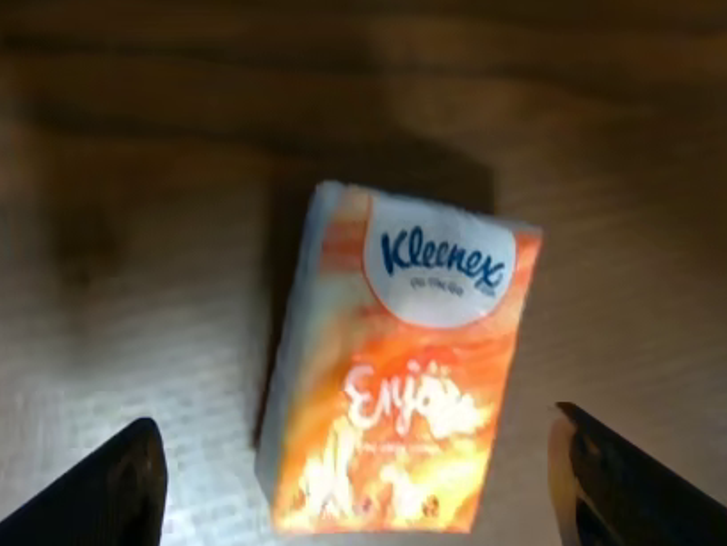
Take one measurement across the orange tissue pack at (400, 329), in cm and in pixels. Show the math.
Actual span ≈ 7.0 cm
Opposite edges: (355, 531), (430, 201)
Apparent span = √((430 − 355)² + (531 − 201)²) = 338 px
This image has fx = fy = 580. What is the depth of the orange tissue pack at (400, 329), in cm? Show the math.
Distance from the camera = focal length × actual span ÷ apparent span = 580 × 7.0 ÷ 338 = 12.0 cm
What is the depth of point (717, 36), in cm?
17.5
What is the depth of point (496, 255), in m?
0.117
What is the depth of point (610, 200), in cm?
17.1
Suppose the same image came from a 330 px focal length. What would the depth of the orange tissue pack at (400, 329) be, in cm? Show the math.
Distance from the camera = focal length × actual span ÷ apparent span = 330 × 7.0 ÷ 338 = 6.8 cm
